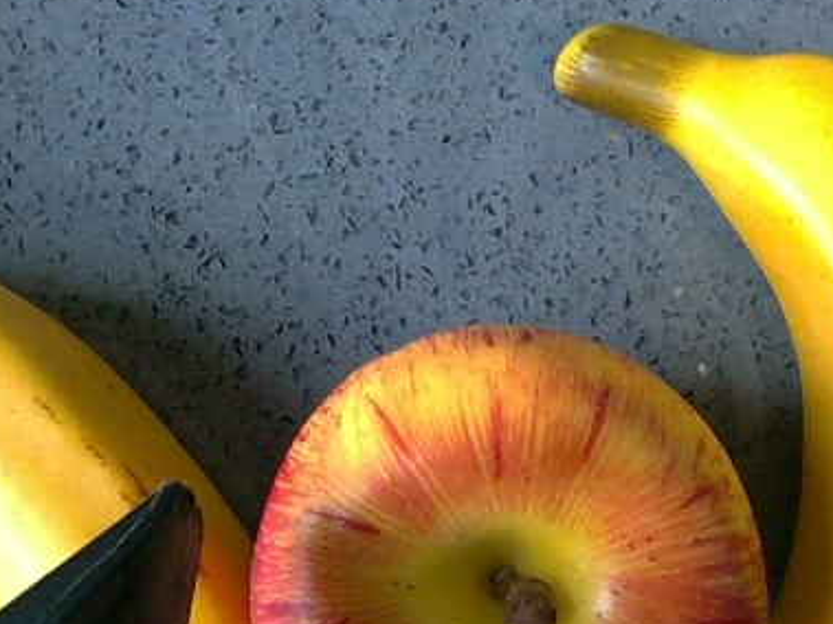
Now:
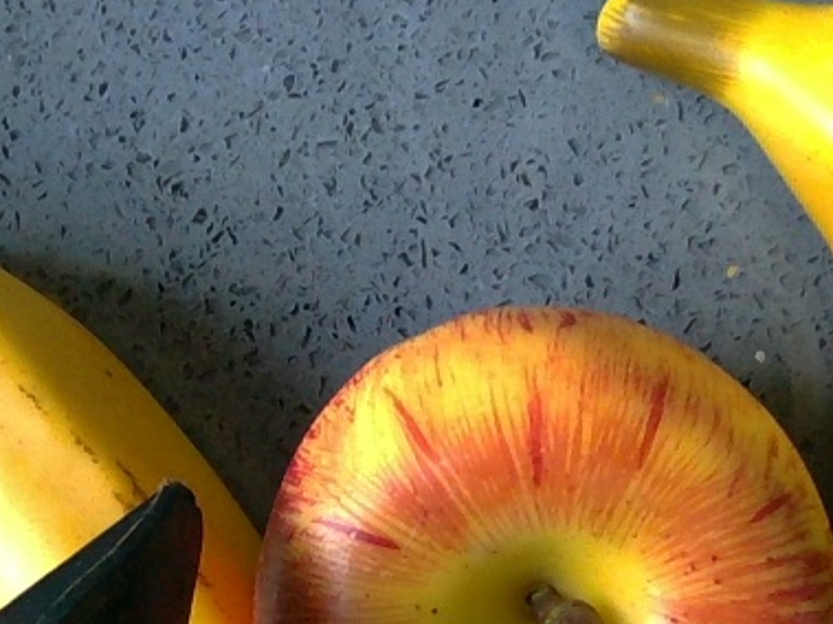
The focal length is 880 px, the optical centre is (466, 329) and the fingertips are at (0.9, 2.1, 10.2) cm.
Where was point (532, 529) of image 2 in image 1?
[494, 516]
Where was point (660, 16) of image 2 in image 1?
[610, 65]
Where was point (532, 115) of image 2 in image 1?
[497, 150]
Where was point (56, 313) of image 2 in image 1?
[60, 331]
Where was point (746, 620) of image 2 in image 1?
[676, 591]
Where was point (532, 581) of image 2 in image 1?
[496, 562]
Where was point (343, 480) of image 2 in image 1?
[331, 475]
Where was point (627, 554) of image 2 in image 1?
[576, 537]
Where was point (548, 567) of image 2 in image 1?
[508, 549]
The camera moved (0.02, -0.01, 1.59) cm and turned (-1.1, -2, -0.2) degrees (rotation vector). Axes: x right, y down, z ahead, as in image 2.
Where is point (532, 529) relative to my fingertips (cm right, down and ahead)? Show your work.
Same point in image 1: (494, 516)
Lens distortion: small
Without the rotation = (494, 516) rotated by (1.1, 2, 0.2) degrees = (524, 499)
Shift in y = 499 - 529 = -30 px
Pixels from centre = 499 - 329 = 170 px
Depth = (focal length * move down - pixels from centre * move ahead) / shift = (880 * (-0.01) - 170 * 1.59) / (-30) = (-8.8 - 270.3) / (-30) = -279.1 / (-30) = 9.3 cm
Right of the camera = (x - centre x) * depth / focal length = (532 - 466) * 9.3 / 880 = 0.7 cm
Down from the camera = (y - centre y) * depth / focal length = (529 - 329) * 9.3 / 880 = 2.1 cm
Offset = (right, down, depth) - fingertips = (0.7, 2.1, 9.3) - (0.9, 2.1, 10.2) = (-0.2, 0.0, -0.9) cm
Between the fingers? yes
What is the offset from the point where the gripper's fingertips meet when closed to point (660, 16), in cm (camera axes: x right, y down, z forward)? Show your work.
Same point in image 1: (610, 65)
Lens distortion: small
Without the rotation = (610, 65) rotated by (1.1, 2, 0.2) degrees = (644, 45)
Shift in y = 45 - 16 = 29 px
Pixels from centre = 45 - 329 = -284 px
Depth = (focal length * move down - pixels from centre * move ahead) / shift = (880 * (-0.01) - (-284) * 1.59) / 29 = (-8.8 - (-451.56)) / 29 = 442.76 / 29 = 15.3 cm
Right of the camera = (x - centre x) * depth / focal length = (660 - 466) * 15.3 / 880 = 3.4 cm
Down from the camera = (y - centre y) * depth / focal length = (16 - 329) * 15.3 / 880 = -5.4 cm
Offset = (right, down, depth) - fingertips = (3.4, -5.4, 15.3) - (0.9, 2.1, 10.2) = (2.5, -7.5, 5.1) cm
Between the fingers? no
